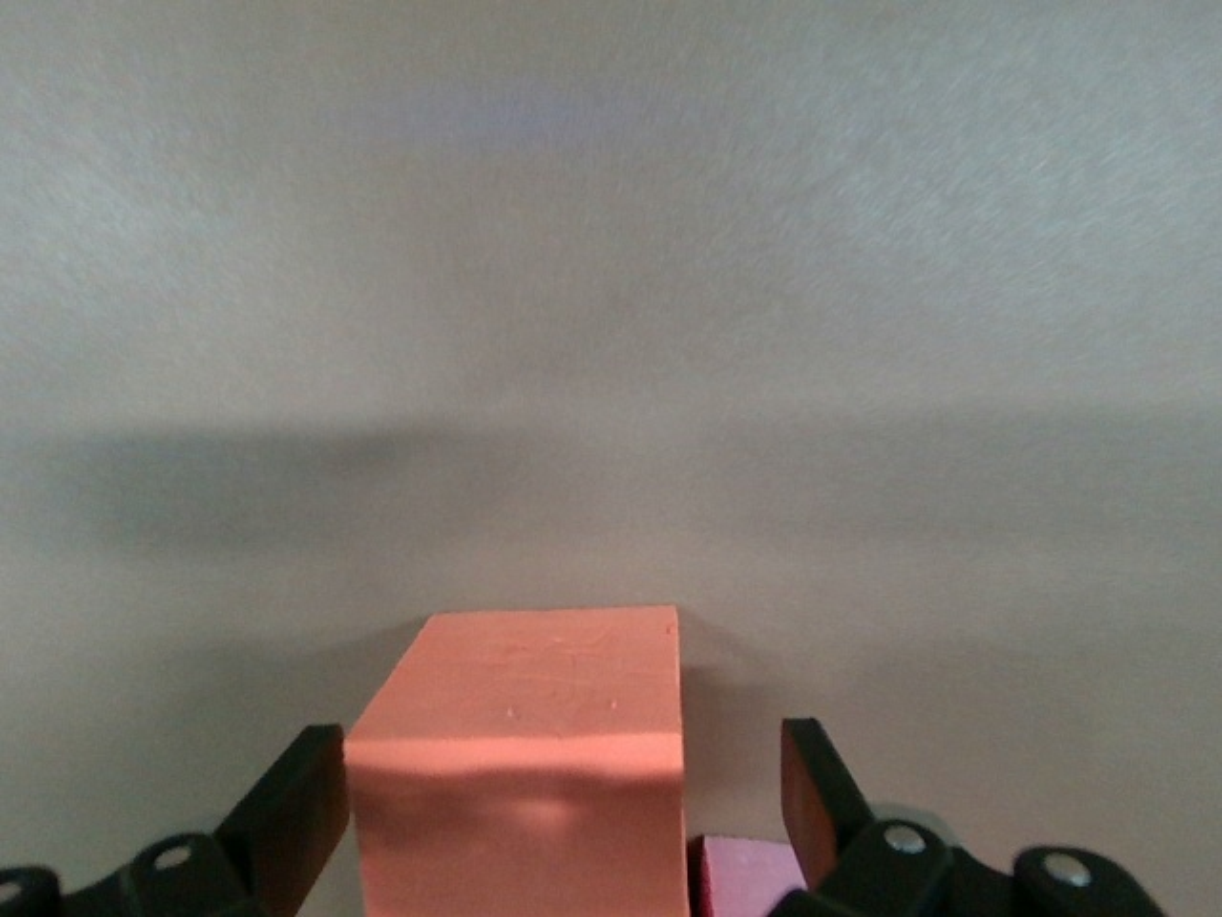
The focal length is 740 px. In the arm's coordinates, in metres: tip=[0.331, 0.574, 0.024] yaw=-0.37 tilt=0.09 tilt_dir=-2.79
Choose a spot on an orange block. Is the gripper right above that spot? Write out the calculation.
Orange block: at (520, 755)
Spot straight below the gripper: (566, 730)
Gap right in the picture ≈ -0.003 m
Gap up in the picture ≈ 0.015 m, after correcting for the viewing angle (in raw pixels, the point is below the landing spot)
Picture right, in the arm's axes = (cos(yaw), sin(yaw)) = (cos(-0.37), sin(-0.37)) = (0.932, -0.362)
Picture up, in the arm's axes = (-sin(yaw), cos(yaw)) = (0.362, 0.932)
Move = gap right · picture right + gap up · picture up = -0.003 · (0.932, -0.362) + 0.015 · (0.362, 0.932) = (0.003, 0.015) m
Goal = tip + move = (0.331, 0.574) + (0.003, 0.015) = (0.334, 0.589) m
Length of the move = √(0.003² + 0.015²) = 0.015 m
Lined up (within 0.02 m)? 0.015 < 0.02, so yes
